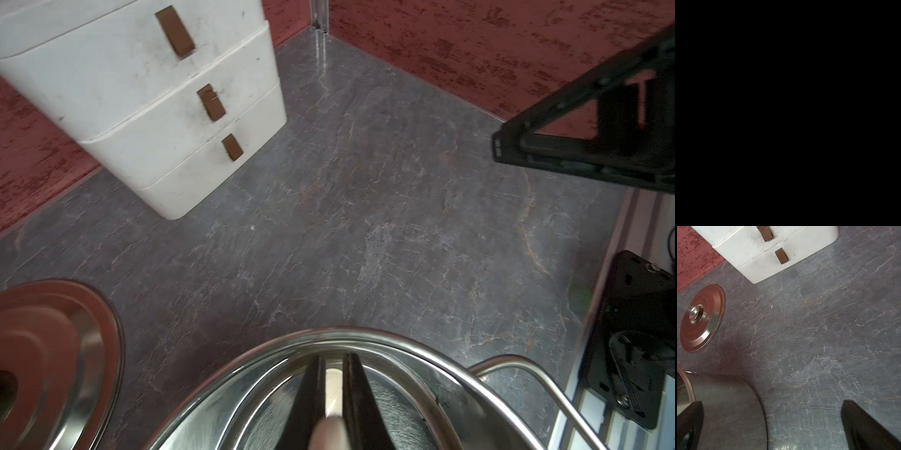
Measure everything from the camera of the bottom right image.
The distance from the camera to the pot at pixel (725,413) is 23 centimeters.
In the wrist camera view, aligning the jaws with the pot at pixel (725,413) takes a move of 7 centimeters to the left and 13 centimeters down.
